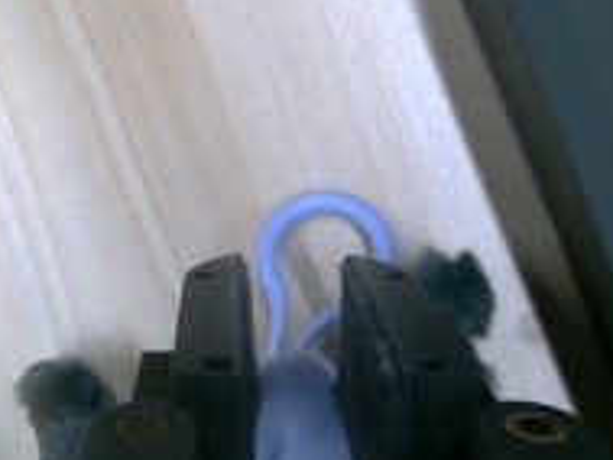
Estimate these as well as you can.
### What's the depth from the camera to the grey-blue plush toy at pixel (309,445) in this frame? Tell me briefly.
Looks like 90 millimeters.

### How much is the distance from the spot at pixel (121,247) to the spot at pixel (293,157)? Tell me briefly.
The distance is about 42 millimeters.

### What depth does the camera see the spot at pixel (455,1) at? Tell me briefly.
Looks like 146 millimeters.

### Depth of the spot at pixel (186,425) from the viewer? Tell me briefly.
Looks like 69 millimeters.

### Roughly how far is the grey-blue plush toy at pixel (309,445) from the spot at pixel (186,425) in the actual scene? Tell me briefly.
About 25 millimeters apart.

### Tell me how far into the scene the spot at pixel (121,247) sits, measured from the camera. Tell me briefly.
151 millimeters, roughly.

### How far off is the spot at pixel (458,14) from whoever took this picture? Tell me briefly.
Looks like 146 millimeters.

